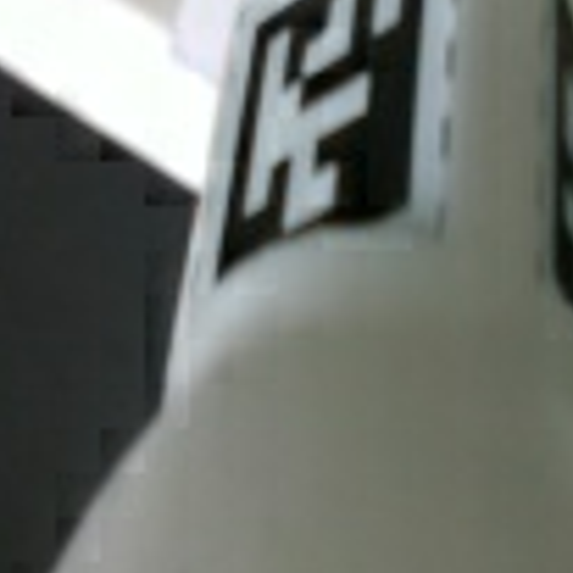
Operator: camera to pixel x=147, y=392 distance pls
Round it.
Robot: Around 10 inches.
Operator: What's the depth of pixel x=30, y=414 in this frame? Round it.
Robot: Around 10 inches.
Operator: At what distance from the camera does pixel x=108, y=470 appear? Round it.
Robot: Around 11 inches.
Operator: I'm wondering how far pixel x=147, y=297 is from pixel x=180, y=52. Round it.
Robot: Around 4 inches.
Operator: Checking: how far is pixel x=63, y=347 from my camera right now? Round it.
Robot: Around 10 inches.
